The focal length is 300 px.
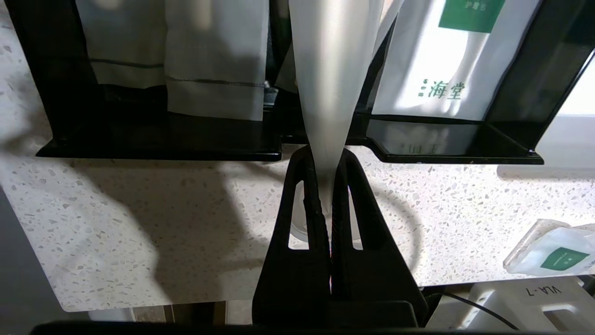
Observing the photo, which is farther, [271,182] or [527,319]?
[527,319]

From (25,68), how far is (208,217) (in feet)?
0.392

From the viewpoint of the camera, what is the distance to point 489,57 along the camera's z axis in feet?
0.478

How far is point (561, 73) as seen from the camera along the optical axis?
13.3 centimetres

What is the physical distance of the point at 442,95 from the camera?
0.152m

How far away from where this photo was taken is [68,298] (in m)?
0.222

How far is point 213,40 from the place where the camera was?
12.2 cm

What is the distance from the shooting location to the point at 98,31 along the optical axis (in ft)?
0.373

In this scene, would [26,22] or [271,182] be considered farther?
[271,182]

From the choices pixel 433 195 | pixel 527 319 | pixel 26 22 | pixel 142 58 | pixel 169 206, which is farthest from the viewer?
pixel 527 319

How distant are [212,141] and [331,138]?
47 millimetres

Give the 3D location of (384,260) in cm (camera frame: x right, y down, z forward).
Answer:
(2.2, 2.4, 8.1)

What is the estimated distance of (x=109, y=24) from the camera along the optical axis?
0.113 m

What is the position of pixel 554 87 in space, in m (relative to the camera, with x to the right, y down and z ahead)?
(0.114, -0.038, 0.135)

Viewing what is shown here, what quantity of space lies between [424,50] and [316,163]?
0.077m

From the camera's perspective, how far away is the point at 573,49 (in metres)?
0.132

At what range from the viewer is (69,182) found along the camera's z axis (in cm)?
17.1

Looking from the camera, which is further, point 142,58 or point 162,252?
point 162,252

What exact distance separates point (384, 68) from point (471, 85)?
4.8 centimetres

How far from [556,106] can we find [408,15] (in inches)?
3.02

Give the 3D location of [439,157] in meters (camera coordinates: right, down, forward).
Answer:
(0.061, -0.006, 0.131)

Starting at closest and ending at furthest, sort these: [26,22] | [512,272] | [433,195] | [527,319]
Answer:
1. [26,22]
2. [433,195]
3. [512,272]
4. [527,319]

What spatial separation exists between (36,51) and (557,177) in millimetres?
325
